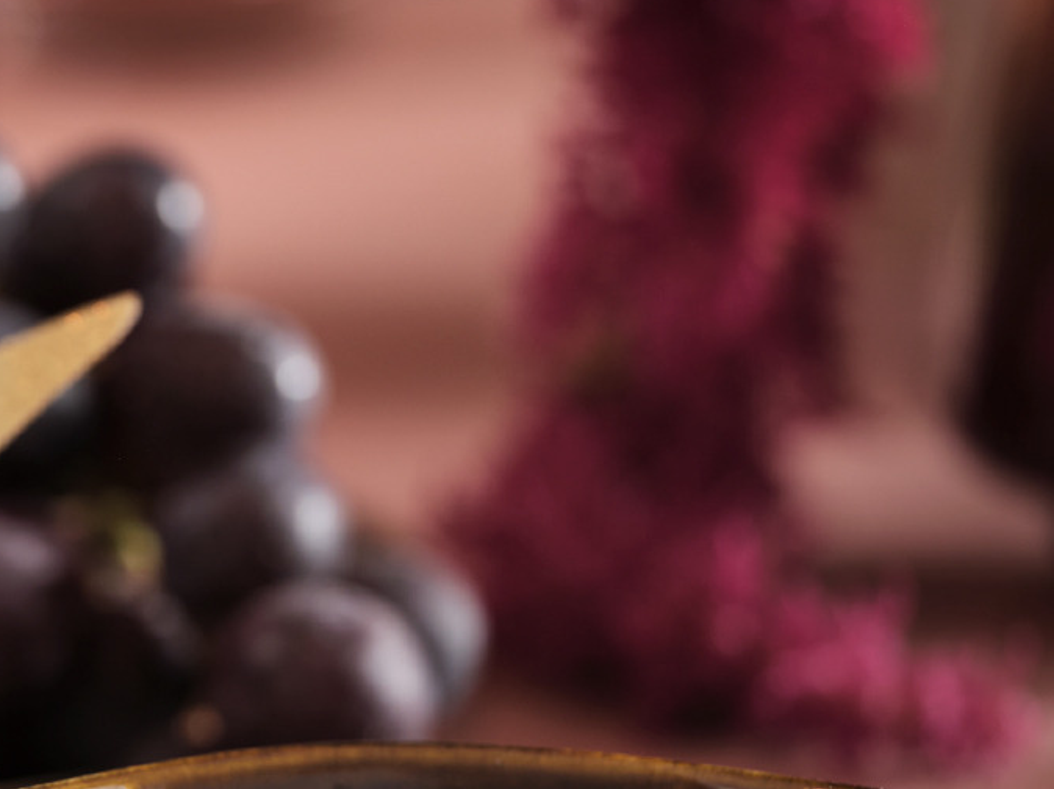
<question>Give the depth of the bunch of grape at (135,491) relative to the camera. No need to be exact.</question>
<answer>45 cm</answer>
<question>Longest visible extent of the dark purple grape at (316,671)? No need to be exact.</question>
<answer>3 cm</answer>
